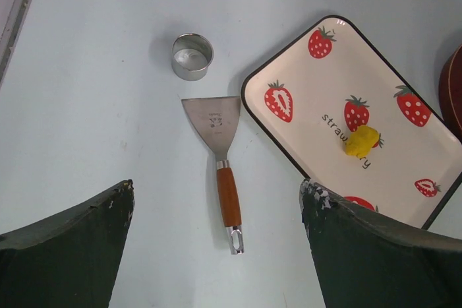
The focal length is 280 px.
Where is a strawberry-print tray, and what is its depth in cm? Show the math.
Location: (328, 87)
Edges: (282, 50), (436, 215)
Apparent span = sqrt((436 - 282)**2 + (215 - 50)**2) = 226 px
Physical span ~ 36.2 cm
Distance = focal length * physical span / apparent span = 280 * 36.2 / 226 = 44.8 cm
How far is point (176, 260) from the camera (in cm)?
36.4
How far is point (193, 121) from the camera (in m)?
0.408
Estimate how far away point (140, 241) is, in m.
0.361
